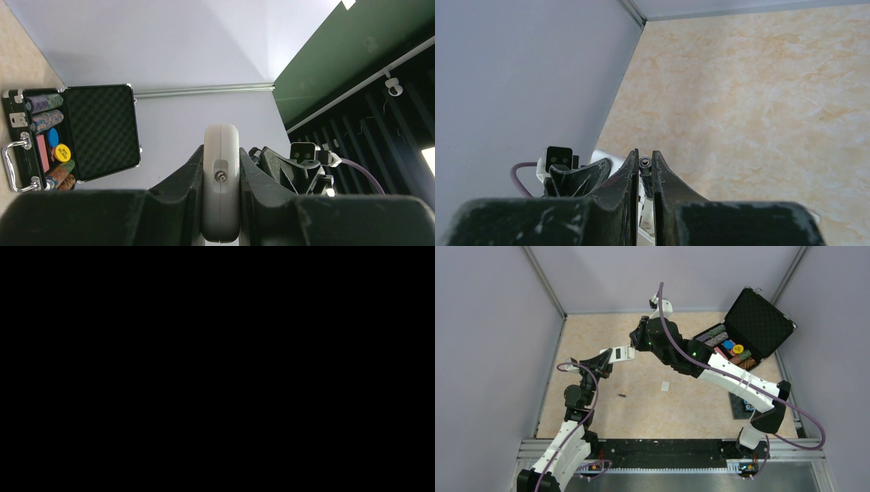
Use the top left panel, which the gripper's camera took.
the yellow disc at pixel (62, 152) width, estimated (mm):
42
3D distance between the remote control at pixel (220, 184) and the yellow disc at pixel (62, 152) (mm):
677
